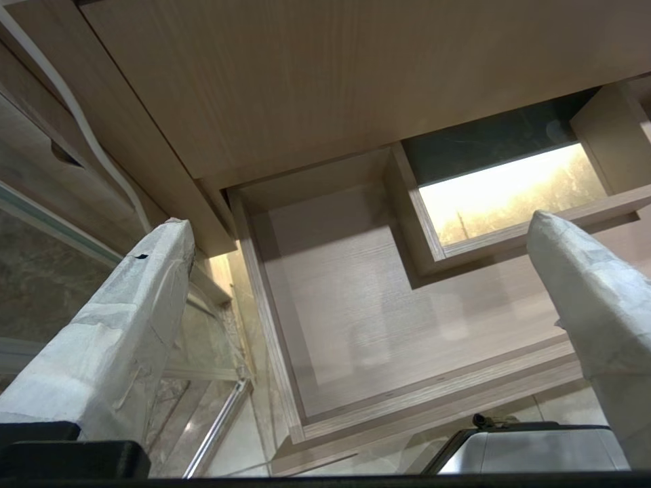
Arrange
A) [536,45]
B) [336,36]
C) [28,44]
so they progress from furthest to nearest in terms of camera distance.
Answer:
1. [536,45]
2. [336,36]
3. [28,44]

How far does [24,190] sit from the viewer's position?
0.346m

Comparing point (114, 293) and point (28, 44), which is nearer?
point (114, 293)

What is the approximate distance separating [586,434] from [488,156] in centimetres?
51.3

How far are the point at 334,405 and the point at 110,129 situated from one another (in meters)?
0.524

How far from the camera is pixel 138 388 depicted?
9.1cm

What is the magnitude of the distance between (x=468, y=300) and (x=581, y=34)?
16.53 inches

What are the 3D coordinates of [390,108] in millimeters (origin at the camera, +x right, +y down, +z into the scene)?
(74, -155, 496)

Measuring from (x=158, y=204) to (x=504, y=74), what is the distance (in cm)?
43.5

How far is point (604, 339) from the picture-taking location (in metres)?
0.094

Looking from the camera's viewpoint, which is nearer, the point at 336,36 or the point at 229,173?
the point at 336,36

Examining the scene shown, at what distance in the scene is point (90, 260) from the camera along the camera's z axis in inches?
16.35

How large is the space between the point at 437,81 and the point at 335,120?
0.386ft

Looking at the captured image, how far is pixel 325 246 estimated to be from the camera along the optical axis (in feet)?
2.504

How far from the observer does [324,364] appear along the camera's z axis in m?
0.714

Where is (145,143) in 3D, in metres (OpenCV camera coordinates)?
(-0.167, -0.093, 0.402)

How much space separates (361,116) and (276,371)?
34.6 centimetres

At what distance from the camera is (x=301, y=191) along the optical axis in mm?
730

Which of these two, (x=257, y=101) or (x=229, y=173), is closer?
(x=257, y=101)

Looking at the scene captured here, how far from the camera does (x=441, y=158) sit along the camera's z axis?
85.0cm

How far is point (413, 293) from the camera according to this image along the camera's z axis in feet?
2.442

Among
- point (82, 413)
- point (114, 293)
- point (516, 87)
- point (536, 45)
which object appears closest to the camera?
point (82, 413)

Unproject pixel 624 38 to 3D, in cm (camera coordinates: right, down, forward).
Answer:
(35.6, -24.4, 52.0)
